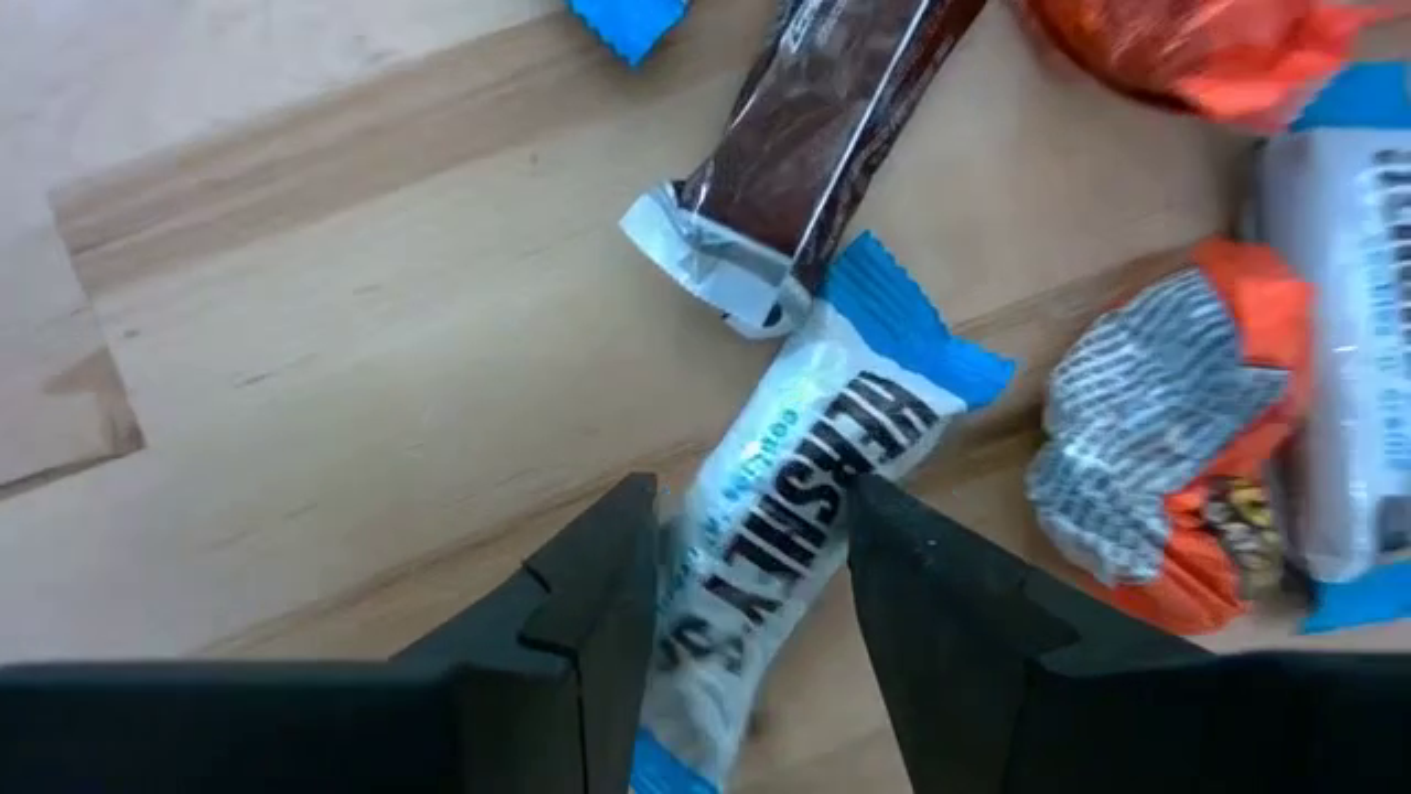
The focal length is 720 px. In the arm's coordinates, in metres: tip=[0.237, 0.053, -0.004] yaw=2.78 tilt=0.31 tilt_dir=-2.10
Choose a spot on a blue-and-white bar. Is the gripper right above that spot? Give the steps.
Blue-and-white bar: at (799, 490)
Where the gripper would land: (770, 514)
Error right in the image ~ 0.003 m
Error up in the image ~ 0.006 m
Image right, in the arm's axes = (cos(yaw), sin(yaw)) = (cos(2.78), sin(2.78)) = (-0.935, 0.354)
Image up, in the arm's axes = (-sin(yaw), cos(yaw)) = (-0.354, -0.935)
Move = error right * image right + error up * image up = 0.003 * (-0.935, 0.354) + 0.006 * (-0.354, -0.935) = (-0.005, -0.005) m
Goal = tip + move = (0.237, 0.053) + (-0.005, -0.005) = (0.232, 0.048) m
Distance to move = sqrt((-0.005)**2 + (-0.005)**2) = 0.007 m
Lined up (within 0.02 m)? 0.007 < 0.02, so yes
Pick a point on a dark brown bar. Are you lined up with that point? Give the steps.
Dark brown bar: at (827, 111)
Where the gripper would land: (770, 514)
Error right in the image ~ 0.007 m
Error up in the image ~ 0.059 m
Image right, in the arm's axes = (cos(yaw), sin(yaw)) = (cos(2.78), sin(2.78)) = (-0.935, 0.354)
Image up, in the arm's axes = (-sin(yaw), cos(yaw)) = (-0.354, -0.935)
Move = error right * image right + error up * image up = 0.007 * (-0.935, 0.354) + 0.059 * (-0.354, -0.935) = (-0.027, -0.053) m
Goal = tip + move = (0.237, 0.053) + (-0.027, -0.053) = (0.210, 0.000) m
Distance to move = sqrt((-0.027)**2 + (-0.053)**2) = 0.059 m
Lined up (within 0.02 m)? 0.059 >= 0.02, so no
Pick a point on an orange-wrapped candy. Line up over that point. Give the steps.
Orange-wrapped candy: at (1169, 453)
Where the gripper would land: (770, 514)
Error right in the image ~ 0.058 m
Error up in the image ~ 0.010 m
Image right, in the arm's axes = (cos(yaw), sin(yaw)) = (cos(2.78), sin(2.78)) = (-0.935, 0.354)
Image up, in the arm's axes = (-sin(yaw), cos(yaw)) = (-0.354, -0.935)
Move = error right * image right + error up * image up = 0.058 * (-0.935, 0.354) + 0.010 * (-0.354, -0.935) = (-0.058, 0.011) m
Goal = tip + move = (0.237, 0.053) + (-0.058, 0.011) = (0.179, 0.064) m
Distance to move = sqrt((-0.058)**2 + 0.011**2) = 0.059 m
Lined up before the move (within 0.02 m)? 0.059 >= 0.02, so no
